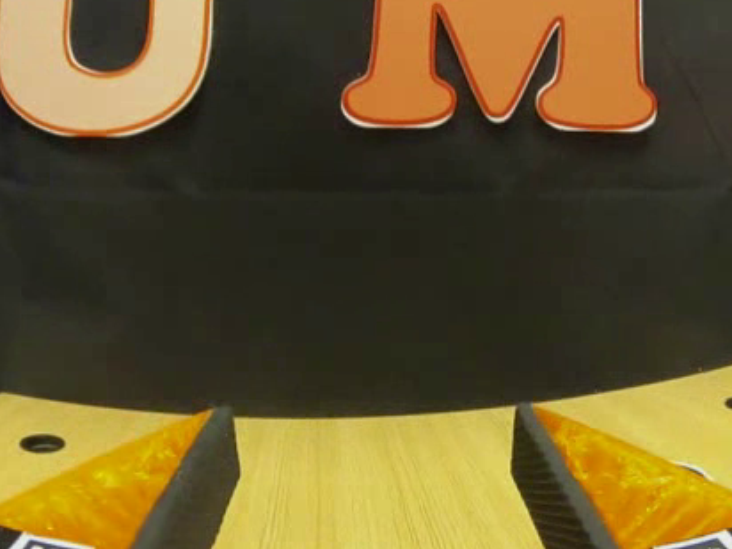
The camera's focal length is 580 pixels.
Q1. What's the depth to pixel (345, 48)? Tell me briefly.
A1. The z-distance from the camera to pixel (345, 48) is 59.8 cm.

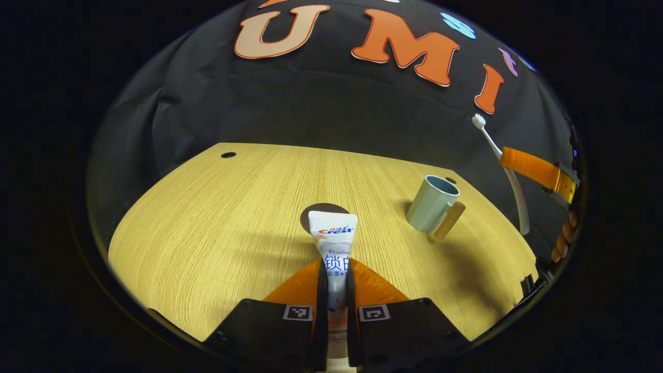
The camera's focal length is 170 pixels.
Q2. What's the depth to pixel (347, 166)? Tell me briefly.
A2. The z-distance from the camera to pixel (347, 166) is 52.6 cm.

